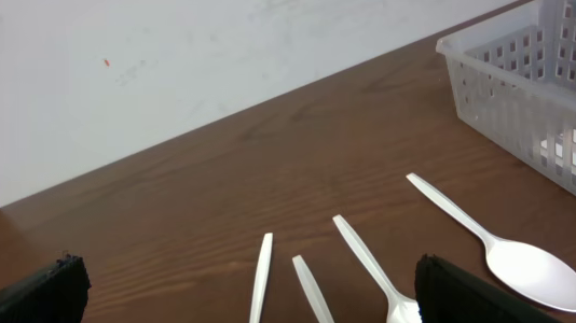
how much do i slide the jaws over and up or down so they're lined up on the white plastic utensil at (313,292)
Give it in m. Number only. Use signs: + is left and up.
[-0.052, -0.147]
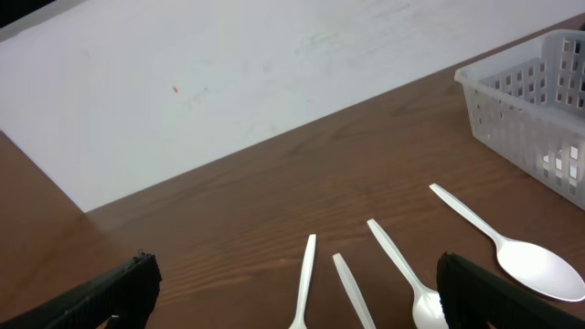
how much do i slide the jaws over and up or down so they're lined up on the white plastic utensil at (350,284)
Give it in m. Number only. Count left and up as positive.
[-0.052, -0.148]
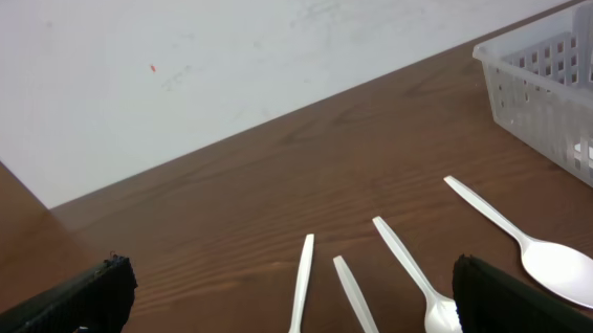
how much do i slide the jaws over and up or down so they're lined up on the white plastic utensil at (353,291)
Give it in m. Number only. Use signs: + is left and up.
[-0.052, -0.148]
